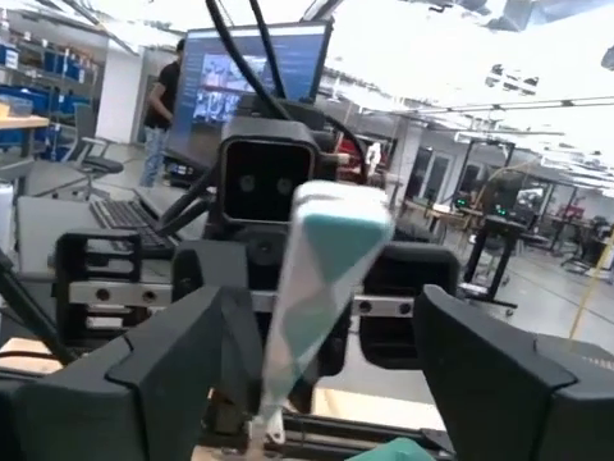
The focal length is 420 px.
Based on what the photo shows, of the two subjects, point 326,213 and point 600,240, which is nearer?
point 326,213

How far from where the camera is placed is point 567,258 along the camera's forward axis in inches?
214.86

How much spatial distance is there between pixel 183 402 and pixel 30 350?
69.4 centimetres

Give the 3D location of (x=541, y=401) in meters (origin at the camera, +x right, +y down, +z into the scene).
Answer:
(0.035, 0.026, 0.064)

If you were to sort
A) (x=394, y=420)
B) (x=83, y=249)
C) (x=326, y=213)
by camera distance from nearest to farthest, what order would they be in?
(x=326, y=213)
(x=83, y=249)
(x=394, y=420)

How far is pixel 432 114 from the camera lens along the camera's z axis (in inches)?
222.13

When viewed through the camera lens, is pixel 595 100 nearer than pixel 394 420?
No

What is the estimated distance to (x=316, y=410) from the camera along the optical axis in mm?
694

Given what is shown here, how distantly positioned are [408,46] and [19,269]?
17.813 ft

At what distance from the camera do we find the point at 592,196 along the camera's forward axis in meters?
5.26

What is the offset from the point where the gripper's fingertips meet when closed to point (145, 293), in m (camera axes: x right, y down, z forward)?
(-0.076, 0.010, 0.074)

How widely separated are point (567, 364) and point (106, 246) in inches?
6.89

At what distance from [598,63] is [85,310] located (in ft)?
19.86

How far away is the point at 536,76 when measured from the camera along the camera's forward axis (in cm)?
526.1

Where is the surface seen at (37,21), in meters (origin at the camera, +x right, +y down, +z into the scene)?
(-3.243, -2.521, 4.740)

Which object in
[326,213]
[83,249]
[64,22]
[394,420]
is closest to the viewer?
[326,213]

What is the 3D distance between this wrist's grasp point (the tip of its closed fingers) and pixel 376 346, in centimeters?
12.1

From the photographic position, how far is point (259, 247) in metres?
0.20

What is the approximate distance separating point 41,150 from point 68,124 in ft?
1.59

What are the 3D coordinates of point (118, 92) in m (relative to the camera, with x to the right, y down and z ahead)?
(-2.436, -1.775, 5.177)

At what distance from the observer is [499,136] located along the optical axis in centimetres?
556.9

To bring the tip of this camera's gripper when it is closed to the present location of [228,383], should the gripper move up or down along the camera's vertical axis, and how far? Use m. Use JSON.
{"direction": "down", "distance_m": 0.030}

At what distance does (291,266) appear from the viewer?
0.275 ft

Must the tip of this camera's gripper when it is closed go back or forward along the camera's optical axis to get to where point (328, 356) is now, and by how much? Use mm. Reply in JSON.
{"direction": "forward", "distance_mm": 76}

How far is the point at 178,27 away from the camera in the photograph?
5182 mm

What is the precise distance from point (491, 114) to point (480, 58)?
0.73 meters

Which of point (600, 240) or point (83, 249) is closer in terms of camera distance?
point (83, 249)
